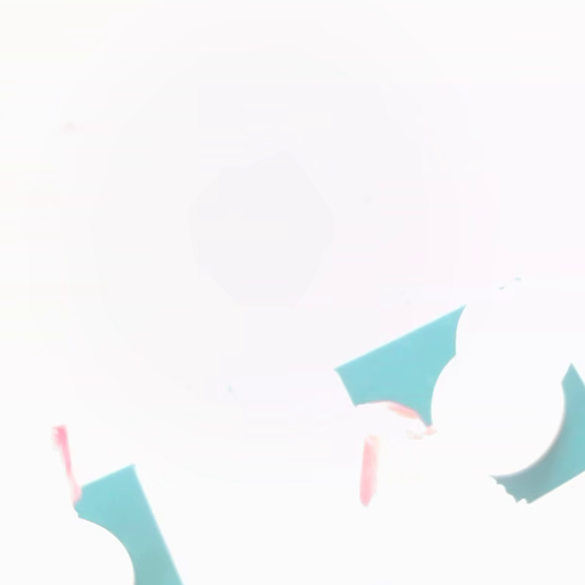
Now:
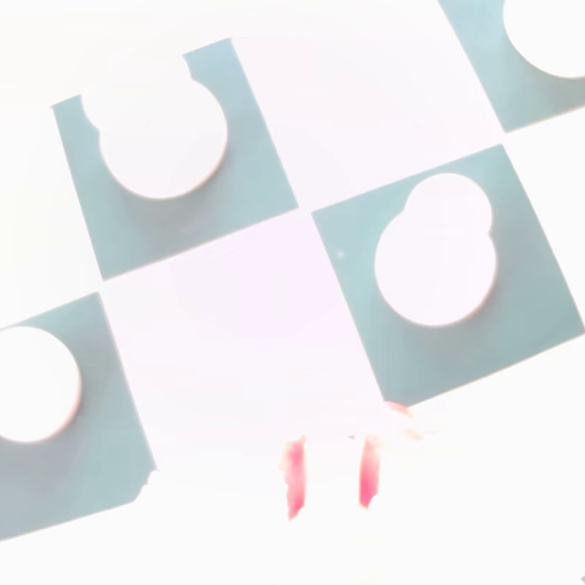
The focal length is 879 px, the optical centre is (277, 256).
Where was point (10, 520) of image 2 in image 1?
out of view
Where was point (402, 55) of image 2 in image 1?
[313, 475]
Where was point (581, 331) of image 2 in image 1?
out of view
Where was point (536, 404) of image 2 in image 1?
out of view
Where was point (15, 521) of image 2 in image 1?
out of view
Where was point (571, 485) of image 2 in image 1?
out of view
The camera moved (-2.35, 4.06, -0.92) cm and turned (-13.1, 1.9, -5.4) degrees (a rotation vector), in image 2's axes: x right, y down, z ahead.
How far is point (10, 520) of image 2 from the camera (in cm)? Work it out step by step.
Same point in image 1: out of view, so can't triangulate
Depth ~ 14.0 cm
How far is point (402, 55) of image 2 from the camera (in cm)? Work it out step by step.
Same point in image 1: (313, 475)
Lens distortion: too large to triangulate
Depth ~ 15.5 cm
